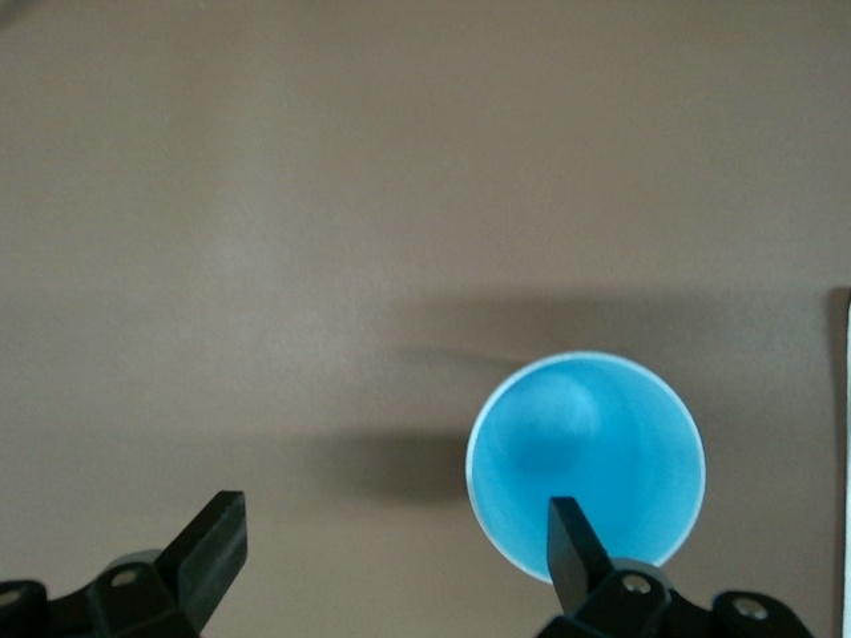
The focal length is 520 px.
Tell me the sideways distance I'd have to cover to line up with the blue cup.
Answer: Right 3.3 inches
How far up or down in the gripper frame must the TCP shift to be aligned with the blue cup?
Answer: Up 0.3 inches
